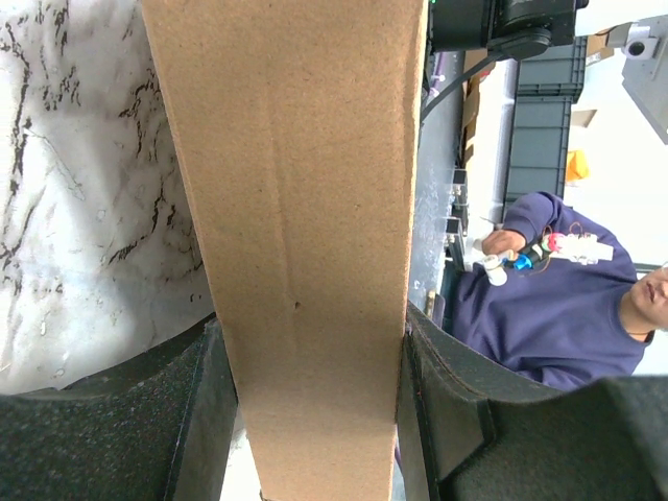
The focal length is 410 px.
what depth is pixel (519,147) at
234.3 cm.
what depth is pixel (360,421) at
12.8 cm.
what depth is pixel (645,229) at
224.2 cm.
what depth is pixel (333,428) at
13.0 cm.
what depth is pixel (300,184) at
8.8 cm.
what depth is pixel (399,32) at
7.2 cm.
